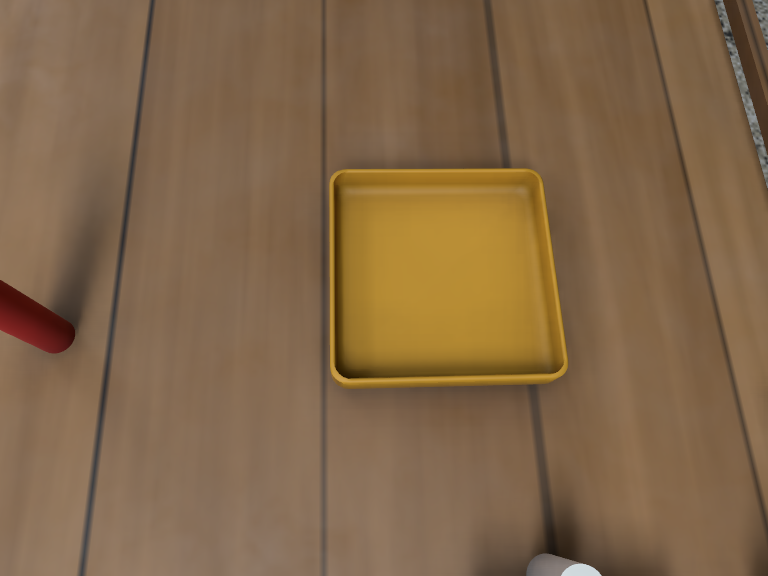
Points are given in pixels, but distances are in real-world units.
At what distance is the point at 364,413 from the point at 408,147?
175 millimetres

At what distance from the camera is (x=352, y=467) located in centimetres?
31.9

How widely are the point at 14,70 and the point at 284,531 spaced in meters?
0.34

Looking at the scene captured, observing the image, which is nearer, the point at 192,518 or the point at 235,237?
the point at 192,518

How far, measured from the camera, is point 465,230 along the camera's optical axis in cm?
36.6

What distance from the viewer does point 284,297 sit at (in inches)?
13.73

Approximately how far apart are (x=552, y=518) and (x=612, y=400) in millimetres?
75

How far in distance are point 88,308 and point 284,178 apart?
139 mm

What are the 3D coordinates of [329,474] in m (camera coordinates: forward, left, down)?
(0.317, 0.029, 0.100)

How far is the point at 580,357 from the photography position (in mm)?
345

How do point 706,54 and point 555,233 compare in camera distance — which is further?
point 706,54

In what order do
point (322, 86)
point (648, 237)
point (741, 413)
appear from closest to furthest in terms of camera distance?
point (741, 413) → point (648, 237) → point (322, 86)

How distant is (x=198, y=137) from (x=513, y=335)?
0.24m

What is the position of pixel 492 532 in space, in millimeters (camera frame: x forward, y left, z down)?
(311, -57, 129)

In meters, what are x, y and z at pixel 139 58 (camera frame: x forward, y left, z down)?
(0.400, 0.166, -0.156)

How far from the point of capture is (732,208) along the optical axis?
38.4 cm

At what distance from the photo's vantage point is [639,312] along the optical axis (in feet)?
1.17

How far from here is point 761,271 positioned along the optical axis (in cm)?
37.0

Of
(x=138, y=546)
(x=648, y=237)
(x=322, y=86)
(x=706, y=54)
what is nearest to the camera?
(x=138, y=546)

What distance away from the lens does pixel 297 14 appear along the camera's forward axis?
1.377 feet

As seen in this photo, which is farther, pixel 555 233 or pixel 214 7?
pixel 214 7

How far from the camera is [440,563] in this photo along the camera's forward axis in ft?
1.00

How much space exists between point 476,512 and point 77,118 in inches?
13.57
